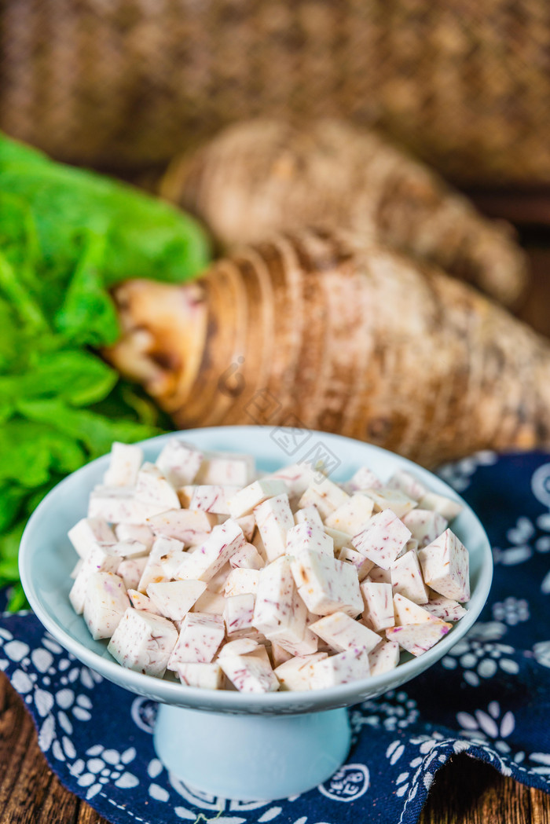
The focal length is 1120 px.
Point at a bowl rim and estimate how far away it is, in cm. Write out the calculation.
Location: (230, 695)
Edge pixels: (32, 606), (481, 609)
Span in pixels = sqrt((481 - 32)^2 + (609 - 606)^2) = 449 px
Physical span ≈ 13.5 cm
Distance = focal length * physical span / span in pixels = 1120 * 13.5 / 449 = 33.7 cm
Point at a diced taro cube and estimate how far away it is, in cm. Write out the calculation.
Location: (447, 567)
Edge pixels: (438, 536), (461, 602)
Span in pixels = sqrt((461 - 438)^2 + (602 - 536)^2) = 70 px
Physical span ≈ 2.3 cm
Distance = focal length * physical span / span in pixels = 1120 * 2.3 / 70 = 36.8 cm
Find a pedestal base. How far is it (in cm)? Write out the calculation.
Location: (251, 750)
Edge pixels: (155, 748), (347, 753)
Span in pixels = sqrt((347 - 155)^2 + (753 - 748)^2) = 192 px
Physical span ≈ 6.4 cm
Distance = focal length * physical span / span in pixels = 1120 * 6.4 / 192 = 37.3 cm
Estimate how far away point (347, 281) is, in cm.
53.6
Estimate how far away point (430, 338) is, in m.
0.546
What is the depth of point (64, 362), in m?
0.496
